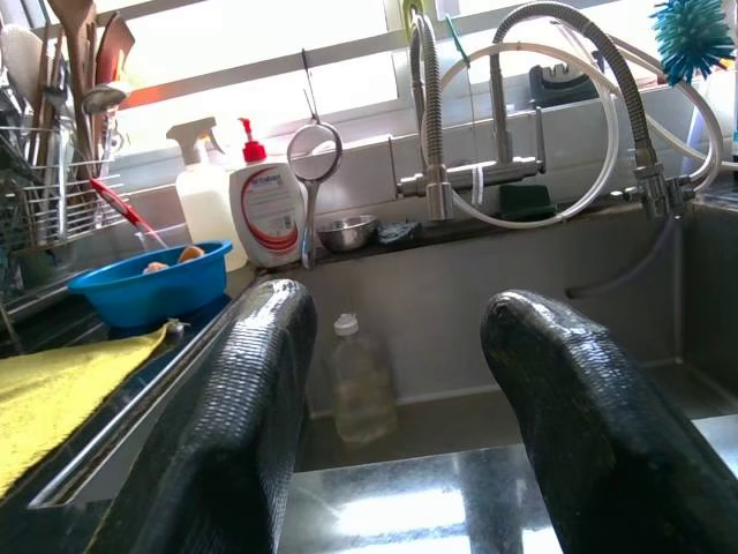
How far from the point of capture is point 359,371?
587mm

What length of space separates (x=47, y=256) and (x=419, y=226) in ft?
1.473

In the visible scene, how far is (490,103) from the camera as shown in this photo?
61.3 centimetres

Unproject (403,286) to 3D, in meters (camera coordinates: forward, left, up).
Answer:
(0.620, -0.036, -0.017)

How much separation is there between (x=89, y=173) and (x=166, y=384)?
0.386m

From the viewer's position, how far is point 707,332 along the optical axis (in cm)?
55.8

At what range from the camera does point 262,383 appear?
0.062 metres

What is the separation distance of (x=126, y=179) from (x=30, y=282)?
0.632ft

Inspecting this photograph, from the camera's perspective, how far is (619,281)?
1.987 feet

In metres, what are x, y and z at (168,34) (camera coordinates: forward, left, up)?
(0.680, 0.310, 0.358)

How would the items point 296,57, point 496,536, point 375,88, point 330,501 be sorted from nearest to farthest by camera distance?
point 496,536 → point 330,501 → point 296,57 → point 375,88

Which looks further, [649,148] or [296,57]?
[296,57]

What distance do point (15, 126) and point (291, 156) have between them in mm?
313

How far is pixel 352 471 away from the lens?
0.646ft

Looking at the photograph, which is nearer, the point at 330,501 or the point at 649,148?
the point at 330,501

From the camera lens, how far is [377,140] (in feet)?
2.100

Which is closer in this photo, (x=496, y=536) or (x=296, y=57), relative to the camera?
(x=496, y=536)

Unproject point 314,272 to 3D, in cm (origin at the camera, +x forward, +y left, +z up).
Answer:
(61.8, 8.3, 0.2)

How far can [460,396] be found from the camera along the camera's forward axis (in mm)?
659

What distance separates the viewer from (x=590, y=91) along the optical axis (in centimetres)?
62.2

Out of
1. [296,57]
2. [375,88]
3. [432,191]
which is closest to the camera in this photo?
[432,191]

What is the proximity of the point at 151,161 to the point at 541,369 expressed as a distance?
69.4cm

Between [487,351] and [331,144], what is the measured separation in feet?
1.847
